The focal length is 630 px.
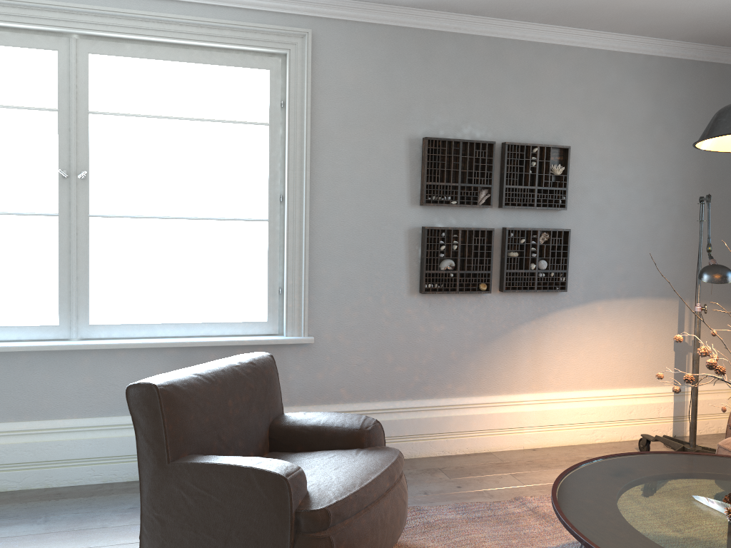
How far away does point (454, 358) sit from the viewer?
403cm

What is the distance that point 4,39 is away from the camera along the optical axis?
3297mm

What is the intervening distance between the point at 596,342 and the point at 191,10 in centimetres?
329

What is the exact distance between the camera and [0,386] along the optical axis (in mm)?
3332

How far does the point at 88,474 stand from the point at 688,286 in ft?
13.3

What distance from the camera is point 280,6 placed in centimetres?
361

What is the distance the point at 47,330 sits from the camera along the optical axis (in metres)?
3.42

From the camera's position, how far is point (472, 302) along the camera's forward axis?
159 inches

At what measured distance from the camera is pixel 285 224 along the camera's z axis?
3717mm

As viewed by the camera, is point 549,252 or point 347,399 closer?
point 347,399

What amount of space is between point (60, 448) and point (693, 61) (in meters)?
4.73

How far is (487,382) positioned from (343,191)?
155cm

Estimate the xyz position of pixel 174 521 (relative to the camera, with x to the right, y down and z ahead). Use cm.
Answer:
(-71, 93, 235)

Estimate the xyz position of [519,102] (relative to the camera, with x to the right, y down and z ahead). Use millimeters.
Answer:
(991, -1079, 4077)

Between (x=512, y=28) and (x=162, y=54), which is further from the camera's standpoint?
(x=512, y=28)

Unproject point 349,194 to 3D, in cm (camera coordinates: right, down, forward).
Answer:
(-10, -45, 380)

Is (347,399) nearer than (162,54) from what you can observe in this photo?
No

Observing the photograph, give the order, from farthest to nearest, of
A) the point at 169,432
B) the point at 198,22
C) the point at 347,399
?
the point at 347,399 → the point at 198,22 → the point at 169,432

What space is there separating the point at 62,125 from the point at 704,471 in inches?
135

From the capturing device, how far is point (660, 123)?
14.4ft

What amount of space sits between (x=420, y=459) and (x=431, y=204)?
5.17ft

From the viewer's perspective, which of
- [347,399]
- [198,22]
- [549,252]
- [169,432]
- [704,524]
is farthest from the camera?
[549,252]

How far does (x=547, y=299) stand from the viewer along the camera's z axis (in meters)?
4.19
